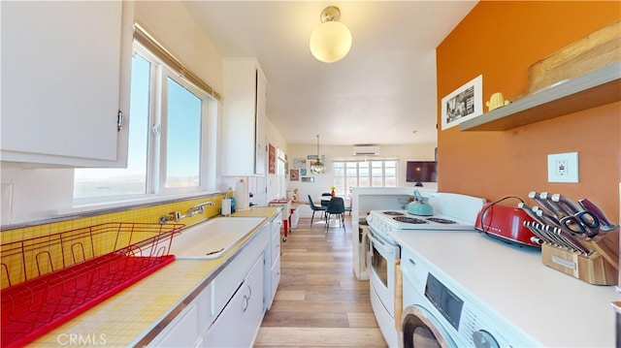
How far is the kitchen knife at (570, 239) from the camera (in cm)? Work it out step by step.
Edges: (554, 227), (588, 255)
Actual size parallel to the image plane ≈ 14.8 cm
Size in pixels = √((588 - 554)² + (255 - 227)²) = 44 px
Focal length ≈ 200 px
Distance from the camera = focal length × actual size / size in pixels = 200 × 14.8 / 44 = 67.3 cm
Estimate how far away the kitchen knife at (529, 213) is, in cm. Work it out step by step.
Edges: (519, 202), (544, 224)
Actual size parallel to the image plane ≈ 12.5 cm
Size in pixels = √((544 - 519)² + (224 - 202)²) = 33 px
Distance from the camera = focal length × actual size / size in pixels = 200 × 12.5 / 33 = 75.8 cm
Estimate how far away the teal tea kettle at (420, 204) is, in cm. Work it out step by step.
Edges: (406, 207), (433, 207)
Actual size parallel to the image plane ≈ 21.9 cm
Size in pixels = 433 - 406 = 27 px
Distance from the camera = focal length × actual size / size in pixels = 200 × 21.9 / 27 = 162.2 cm
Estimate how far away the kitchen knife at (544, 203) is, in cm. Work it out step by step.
Edges: (531, 191), (562, 217)
Actual size parallel to the image plane ≈ 14.6 cm
Size in pixels = √((562 - 531)² + (217 - 191)²) = 40 px
Distance from the camera = focal length × actual size / size in pixels = 200 × 14.6 / 40 = 73.0 cm
